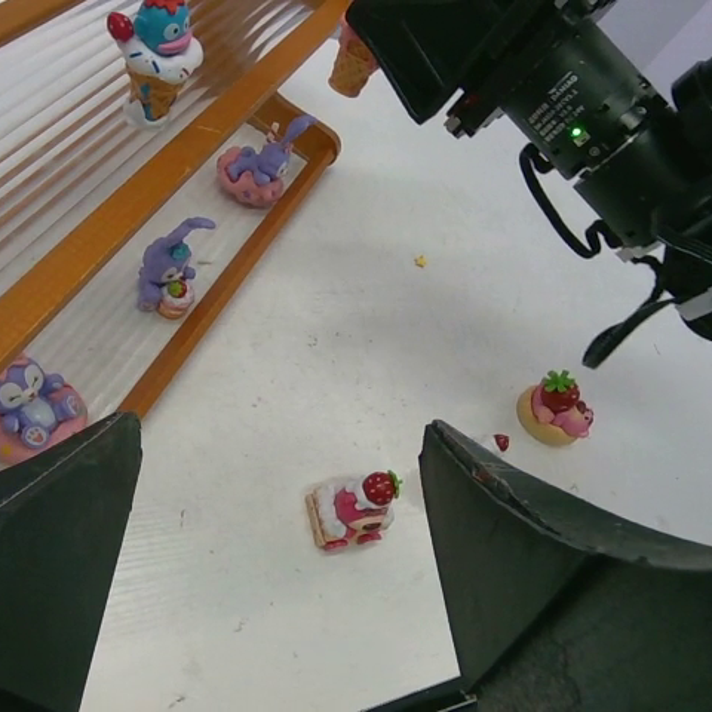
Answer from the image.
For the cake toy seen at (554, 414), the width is 5.4 centimetres.
